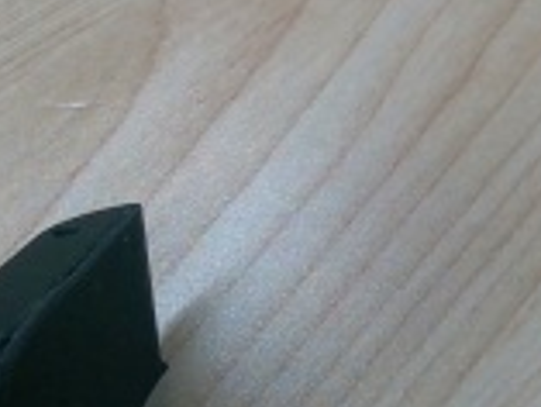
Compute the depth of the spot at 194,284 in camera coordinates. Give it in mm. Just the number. 111
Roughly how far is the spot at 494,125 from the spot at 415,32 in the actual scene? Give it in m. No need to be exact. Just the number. 0.02
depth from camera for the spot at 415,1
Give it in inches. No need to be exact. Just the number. 5
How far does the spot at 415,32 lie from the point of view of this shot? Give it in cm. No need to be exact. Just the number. 13
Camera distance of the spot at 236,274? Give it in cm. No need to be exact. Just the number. 11
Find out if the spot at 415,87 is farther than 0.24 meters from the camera No
